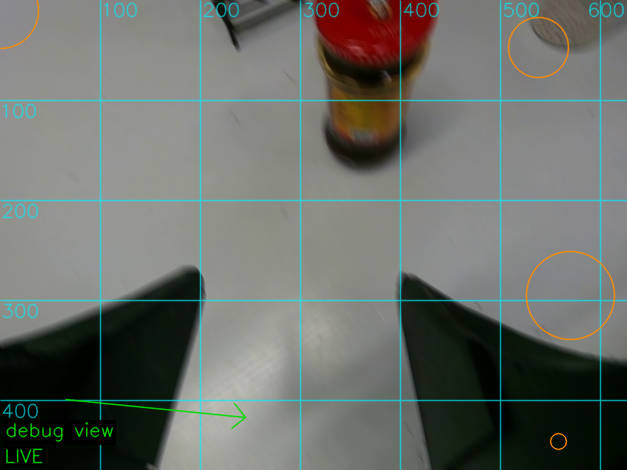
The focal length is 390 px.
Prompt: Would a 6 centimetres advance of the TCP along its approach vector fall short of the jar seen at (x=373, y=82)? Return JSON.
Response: {"estimate": true}

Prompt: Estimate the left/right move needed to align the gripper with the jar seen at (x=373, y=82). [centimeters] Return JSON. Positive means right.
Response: {"right_cm": 4}

